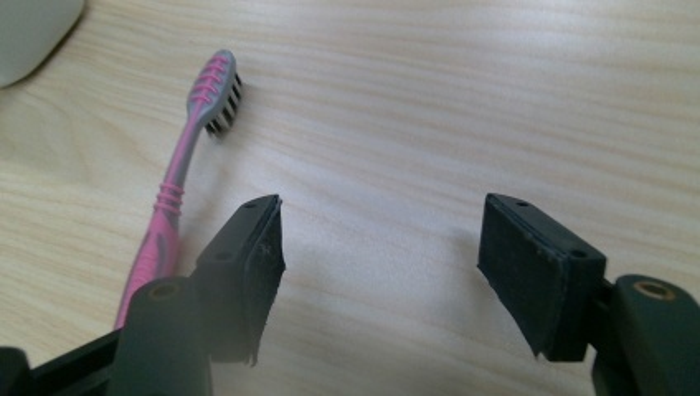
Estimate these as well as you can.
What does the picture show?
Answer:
A pink and grey toothbrush lies on a light wooden surface beside the black jaws of a gripper, with part of a whitish object in the top left corner.
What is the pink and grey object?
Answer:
It is a toothbrush.
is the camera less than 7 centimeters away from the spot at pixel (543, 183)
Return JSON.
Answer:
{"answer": false}
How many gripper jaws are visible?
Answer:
There are two gripper jaws.
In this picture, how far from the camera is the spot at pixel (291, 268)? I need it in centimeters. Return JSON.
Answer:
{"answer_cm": 12.3}
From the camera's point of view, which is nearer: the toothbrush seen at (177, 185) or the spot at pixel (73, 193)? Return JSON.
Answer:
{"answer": "toothbrush seen at (177, 185)"}
